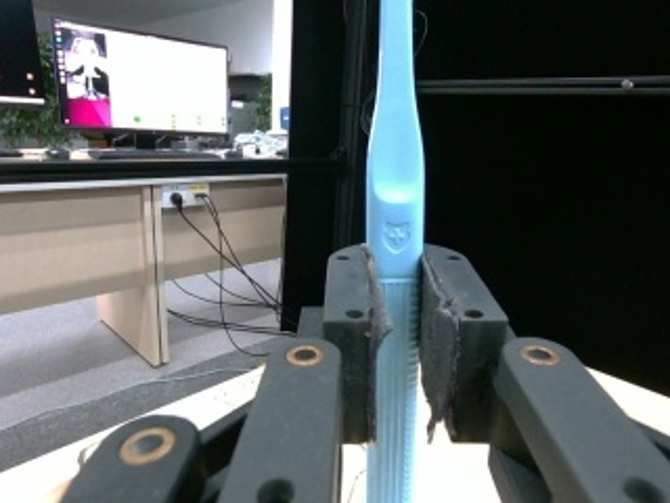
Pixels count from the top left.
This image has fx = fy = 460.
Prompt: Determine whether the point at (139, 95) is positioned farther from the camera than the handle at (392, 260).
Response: Yes.

